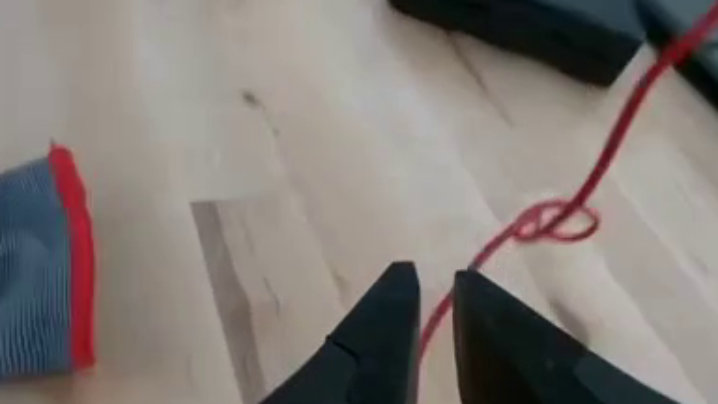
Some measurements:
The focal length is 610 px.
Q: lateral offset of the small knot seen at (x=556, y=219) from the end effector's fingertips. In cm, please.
My estimate is 7.2 centimetres right.
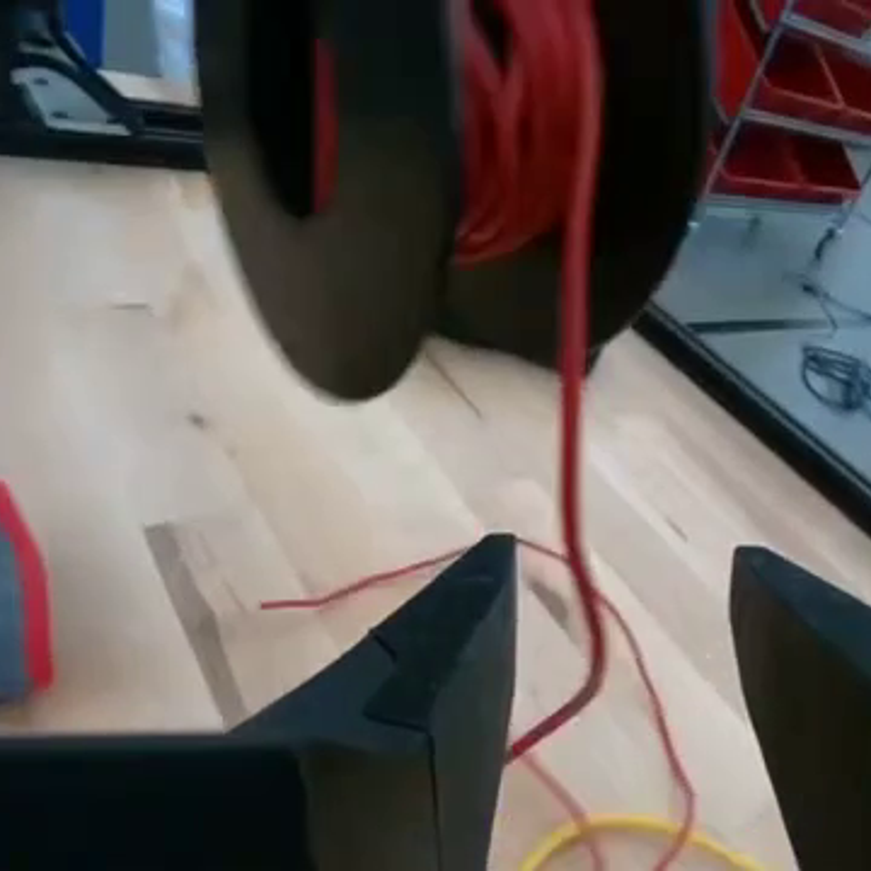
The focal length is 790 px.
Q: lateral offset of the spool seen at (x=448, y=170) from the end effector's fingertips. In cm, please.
My estimate is 2.0 centimetres left.
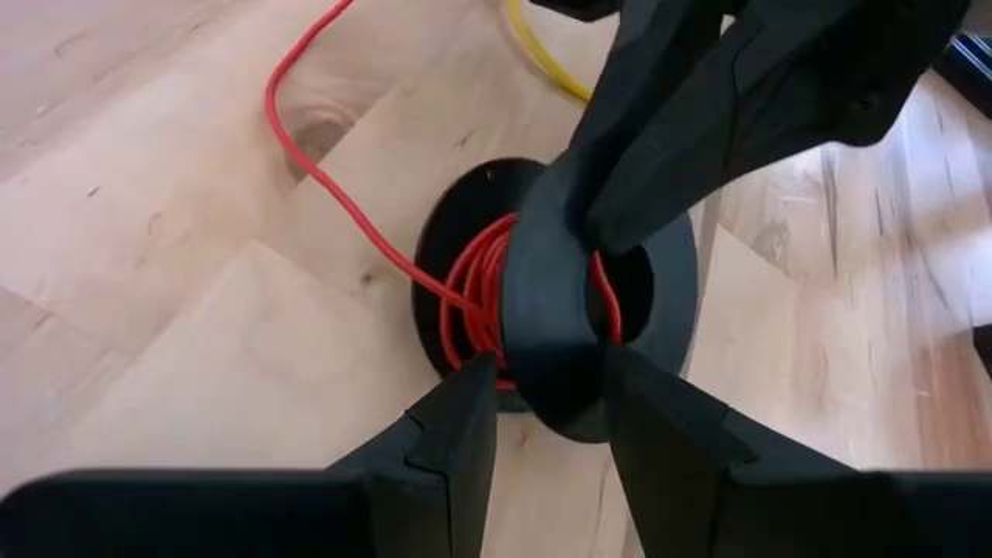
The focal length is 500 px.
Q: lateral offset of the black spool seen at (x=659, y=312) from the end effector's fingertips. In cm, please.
My estimate is 2.9 centimetres right.
